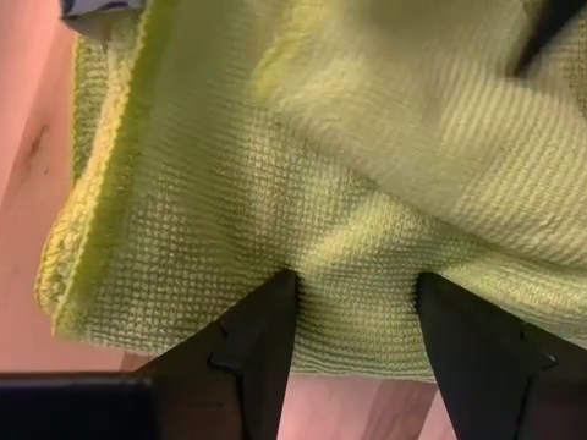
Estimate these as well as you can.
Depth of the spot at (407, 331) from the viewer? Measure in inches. Around 4 in.
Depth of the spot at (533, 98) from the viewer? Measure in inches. Around 3 in.
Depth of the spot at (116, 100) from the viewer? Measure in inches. Around 4 in.
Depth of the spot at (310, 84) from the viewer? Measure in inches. Around 4 in.
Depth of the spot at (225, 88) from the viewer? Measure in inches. Around 4 in.
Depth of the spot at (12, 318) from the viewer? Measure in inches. Around 4 in.
